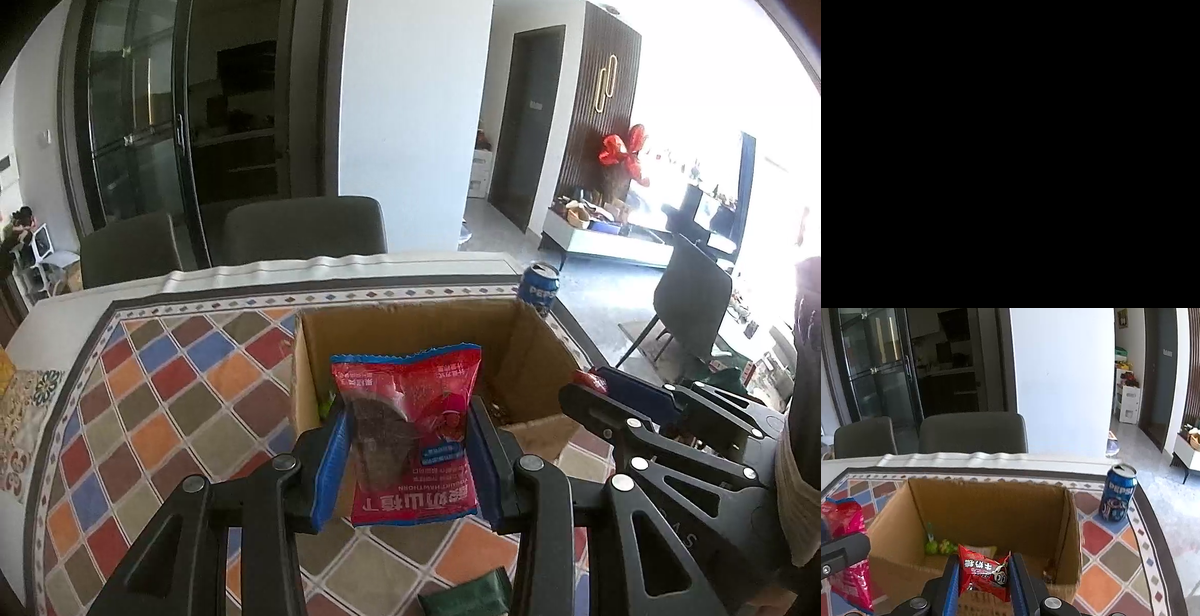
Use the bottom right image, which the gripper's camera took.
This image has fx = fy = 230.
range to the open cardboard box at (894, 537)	0.8 feet
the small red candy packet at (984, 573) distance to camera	0.3 feet
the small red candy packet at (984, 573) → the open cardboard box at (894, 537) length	0.7 feet
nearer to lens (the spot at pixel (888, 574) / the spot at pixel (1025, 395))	the spot at pixel (888, 574)
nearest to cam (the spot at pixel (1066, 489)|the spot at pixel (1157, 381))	the spot at pixel (1066, 489)
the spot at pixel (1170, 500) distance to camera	5.1 feet
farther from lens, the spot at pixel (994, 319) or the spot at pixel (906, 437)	the spot at pixel (906, 437)
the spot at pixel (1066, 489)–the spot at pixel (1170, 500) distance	6.1 feet
